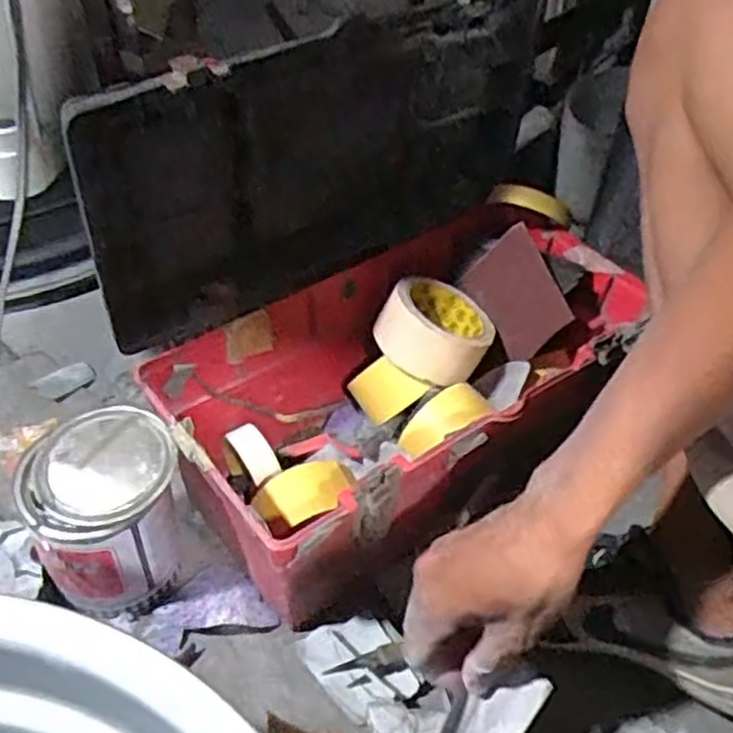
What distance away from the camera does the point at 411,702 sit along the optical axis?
565 millimetres

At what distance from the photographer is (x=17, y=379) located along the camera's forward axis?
0.738 metres

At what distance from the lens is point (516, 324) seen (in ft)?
2.242

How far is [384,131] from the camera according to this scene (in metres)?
0.624

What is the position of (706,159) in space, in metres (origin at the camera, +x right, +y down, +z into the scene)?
(0.197, -0.120, 0.439)

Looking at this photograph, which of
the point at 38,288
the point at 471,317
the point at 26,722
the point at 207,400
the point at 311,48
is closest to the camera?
the point at 26,722

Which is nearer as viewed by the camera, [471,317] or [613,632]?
[613,632]

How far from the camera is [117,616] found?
1.906ft

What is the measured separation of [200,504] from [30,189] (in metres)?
0.298

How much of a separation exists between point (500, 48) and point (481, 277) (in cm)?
19.8

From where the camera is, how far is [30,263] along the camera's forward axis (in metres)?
0.801

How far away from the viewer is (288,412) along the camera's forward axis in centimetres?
69.1

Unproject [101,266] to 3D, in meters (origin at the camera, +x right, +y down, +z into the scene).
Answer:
(-0.182, -0.069, 0.521)

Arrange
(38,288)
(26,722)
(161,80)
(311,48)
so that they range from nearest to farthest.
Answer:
(26,722) → (161,80) → (311,48) → (38,288)

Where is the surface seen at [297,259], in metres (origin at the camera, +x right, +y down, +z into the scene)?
(-0.059, -0.091, 0.647)

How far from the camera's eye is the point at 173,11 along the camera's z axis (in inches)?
19.01

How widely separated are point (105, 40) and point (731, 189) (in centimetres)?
38.6

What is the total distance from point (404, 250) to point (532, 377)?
0.165m

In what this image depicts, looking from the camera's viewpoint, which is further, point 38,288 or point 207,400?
point 38,288

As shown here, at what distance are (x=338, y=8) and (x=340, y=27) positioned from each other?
64.1 centimetres

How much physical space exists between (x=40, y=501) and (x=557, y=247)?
0.502 metres

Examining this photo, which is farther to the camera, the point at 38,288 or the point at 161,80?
the point at 38,288

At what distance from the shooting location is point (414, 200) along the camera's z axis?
70.0 cm
